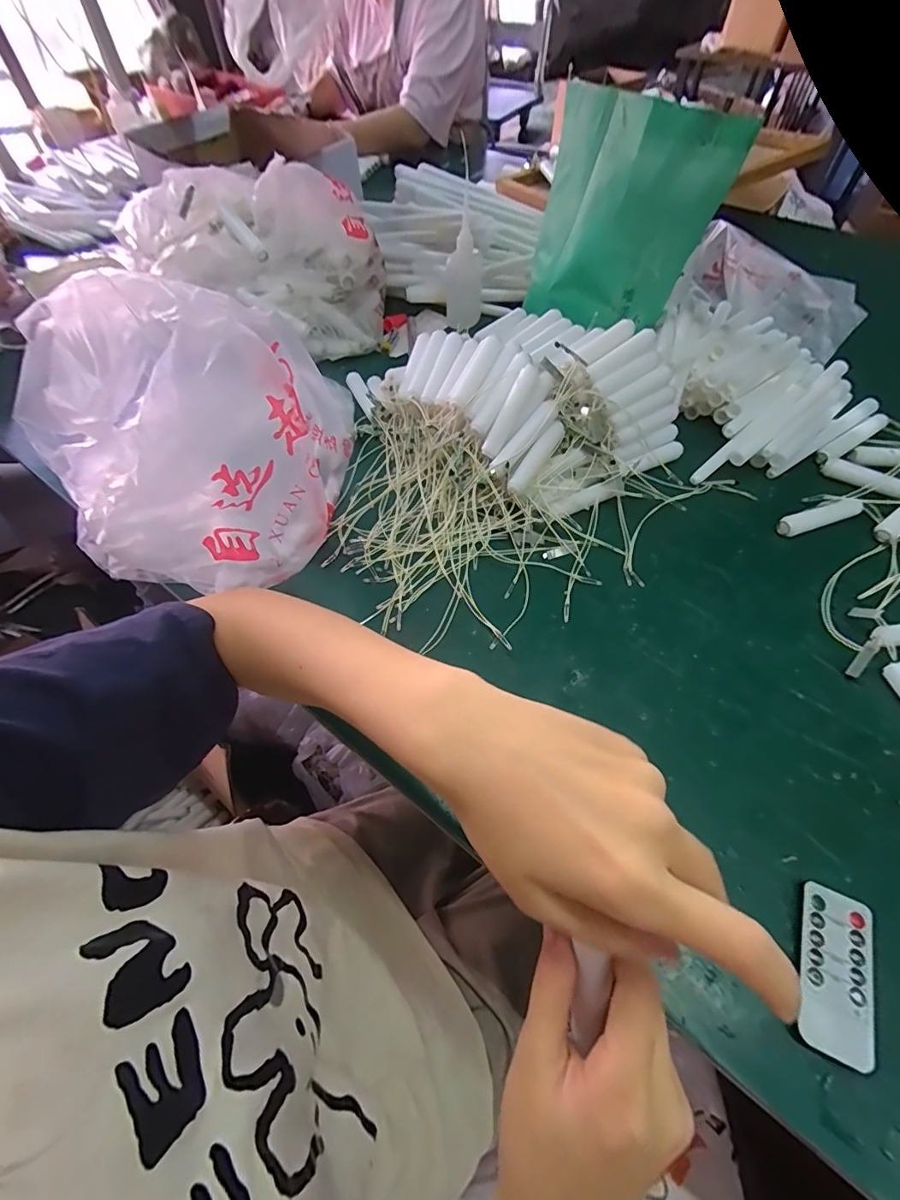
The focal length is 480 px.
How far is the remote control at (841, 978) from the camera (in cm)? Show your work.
Edge pixels: (837, 892), (837, 1063)
True size across the view ≈ 10.0 cm
Size in the image = 1063 - 892 = 171 px
Depth = focal length × true size / size in the image = 480 × 10.0 / 171 = 28.1 cm
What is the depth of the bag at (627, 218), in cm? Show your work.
Edge pixels: (656, 96), (607, 327)
True size across the view ≈ 26.8 cm
Size in the image = √((656 - 607)² + (327 - 96)²) = 236 px
Depth = focal length × true size / size in the image = 480 × 26.8 / 236 = 54.5 cm
